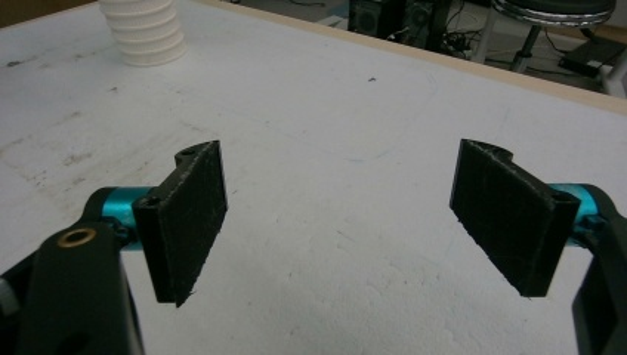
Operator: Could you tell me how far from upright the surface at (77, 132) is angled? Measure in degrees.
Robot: 90°.
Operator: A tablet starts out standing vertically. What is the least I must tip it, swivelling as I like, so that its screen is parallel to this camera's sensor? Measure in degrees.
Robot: 45°.
